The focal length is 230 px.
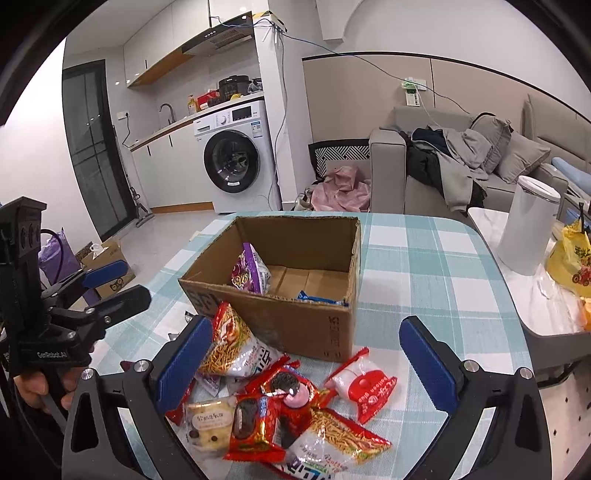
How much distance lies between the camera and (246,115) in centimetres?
138.4

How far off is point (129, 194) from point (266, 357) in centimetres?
300.0

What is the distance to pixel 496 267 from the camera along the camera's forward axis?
33.0 cm

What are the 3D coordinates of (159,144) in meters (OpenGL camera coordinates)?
(-1.556, 1.170, -1.811)

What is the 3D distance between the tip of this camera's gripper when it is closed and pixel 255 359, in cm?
12.8

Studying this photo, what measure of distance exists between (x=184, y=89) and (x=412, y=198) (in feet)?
8.822

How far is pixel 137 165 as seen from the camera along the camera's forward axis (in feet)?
6.744

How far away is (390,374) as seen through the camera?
8.92 inches

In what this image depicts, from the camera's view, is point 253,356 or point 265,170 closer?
point 253,356

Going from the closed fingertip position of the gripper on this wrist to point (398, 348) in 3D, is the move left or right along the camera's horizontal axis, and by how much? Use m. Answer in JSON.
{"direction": "right", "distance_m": 0.116}

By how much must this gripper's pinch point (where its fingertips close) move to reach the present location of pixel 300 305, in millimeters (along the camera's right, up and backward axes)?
(-6, -8, -70)

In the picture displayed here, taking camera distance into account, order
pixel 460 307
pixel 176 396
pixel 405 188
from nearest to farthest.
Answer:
1. pixel 176 396
2. pixel 460 307
3. pixel 405 188

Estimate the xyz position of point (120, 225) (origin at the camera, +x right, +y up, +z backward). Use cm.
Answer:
(-227.2, 37.4, -205.9)

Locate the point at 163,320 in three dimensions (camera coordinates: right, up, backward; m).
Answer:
(-0.255, -0.116, -0.335)

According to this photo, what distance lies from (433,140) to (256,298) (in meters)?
1.468

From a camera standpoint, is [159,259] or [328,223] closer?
[328,223]

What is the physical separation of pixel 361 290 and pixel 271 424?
24.4cm

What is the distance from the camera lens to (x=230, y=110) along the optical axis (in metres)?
1.380

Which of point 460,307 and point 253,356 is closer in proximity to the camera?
point 253,356

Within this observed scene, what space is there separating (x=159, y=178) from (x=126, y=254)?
0.948 meters

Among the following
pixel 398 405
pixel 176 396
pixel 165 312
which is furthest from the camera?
pixel 165 312

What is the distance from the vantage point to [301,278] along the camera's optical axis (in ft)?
1.234

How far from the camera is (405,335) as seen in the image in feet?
0.336

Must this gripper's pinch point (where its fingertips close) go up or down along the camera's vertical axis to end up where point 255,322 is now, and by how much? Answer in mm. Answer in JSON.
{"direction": "down", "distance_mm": 38}

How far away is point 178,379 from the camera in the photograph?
68mm

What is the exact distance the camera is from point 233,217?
59.2 centimetres

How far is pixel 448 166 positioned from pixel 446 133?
39.7 cm
